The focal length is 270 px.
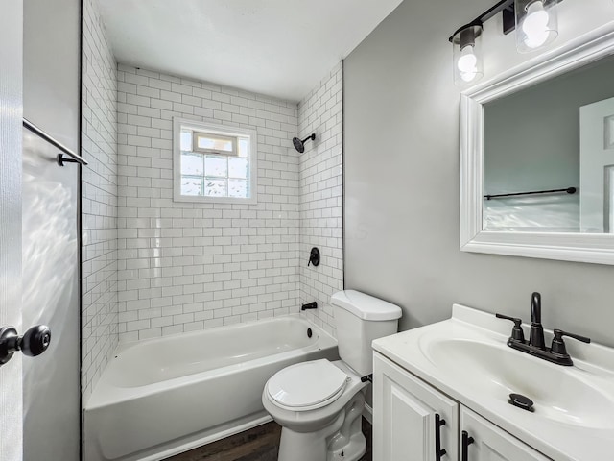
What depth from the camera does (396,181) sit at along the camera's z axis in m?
1.63

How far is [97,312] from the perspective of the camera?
162cm

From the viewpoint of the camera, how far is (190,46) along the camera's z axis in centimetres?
196

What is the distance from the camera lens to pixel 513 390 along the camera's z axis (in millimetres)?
934

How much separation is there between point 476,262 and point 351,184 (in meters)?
1.06

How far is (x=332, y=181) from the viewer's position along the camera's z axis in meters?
2.27

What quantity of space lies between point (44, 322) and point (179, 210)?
1483mm

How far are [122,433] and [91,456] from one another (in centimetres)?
14

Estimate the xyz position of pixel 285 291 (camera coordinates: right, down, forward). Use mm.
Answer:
(-224, 633, 2789)

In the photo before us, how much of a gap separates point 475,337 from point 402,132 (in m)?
1.14

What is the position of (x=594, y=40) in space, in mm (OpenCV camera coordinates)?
(901, -594, 842)

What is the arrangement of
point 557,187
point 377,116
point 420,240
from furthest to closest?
point 377,116 → point 420,240 → point 557,187

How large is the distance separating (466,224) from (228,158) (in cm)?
215

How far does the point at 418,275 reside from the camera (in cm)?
149

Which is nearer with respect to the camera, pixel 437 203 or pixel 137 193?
pixel 437 203

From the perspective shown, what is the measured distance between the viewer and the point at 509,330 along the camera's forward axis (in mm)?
1046

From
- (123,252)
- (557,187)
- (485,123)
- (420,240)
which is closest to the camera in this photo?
(557,187)

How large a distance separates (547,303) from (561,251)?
20 cm

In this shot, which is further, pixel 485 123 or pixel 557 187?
pixel 485 123

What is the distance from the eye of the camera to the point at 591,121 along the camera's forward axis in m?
0.90

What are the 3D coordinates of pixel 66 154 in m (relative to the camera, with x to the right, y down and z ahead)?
(-1.00, -0.32, 1.11)

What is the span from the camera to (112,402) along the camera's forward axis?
1.45 meters

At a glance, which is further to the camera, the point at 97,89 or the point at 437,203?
the point at 97,89
